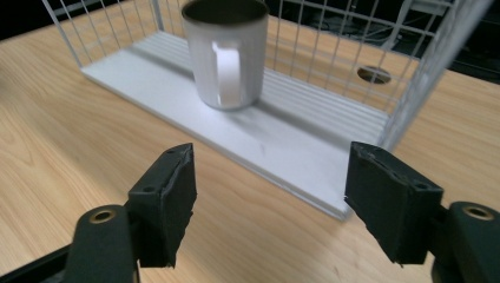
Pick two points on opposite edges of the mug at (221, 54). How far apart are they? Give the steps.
True size ≈ 7.6 cm
Edge pixels: (190, 54), (264, 54)
Apparent size = 264 - 190 = 74 px
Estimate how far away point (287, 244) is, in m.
0.215
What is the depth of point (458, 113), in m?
0.330
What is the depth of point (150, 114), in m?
0.322
